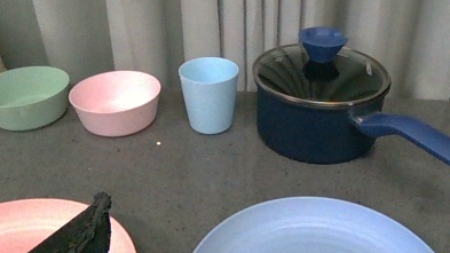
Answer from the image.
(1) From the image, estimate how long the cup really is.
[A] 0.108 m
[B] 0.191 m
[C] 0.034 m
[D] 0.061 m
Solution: [A]
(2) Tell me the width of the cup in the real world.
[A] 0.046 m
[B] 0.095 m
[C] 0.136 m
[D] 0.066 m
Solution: [D]
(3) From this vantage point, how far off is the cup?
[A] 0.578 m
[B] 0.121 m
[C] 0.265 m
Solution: [A]
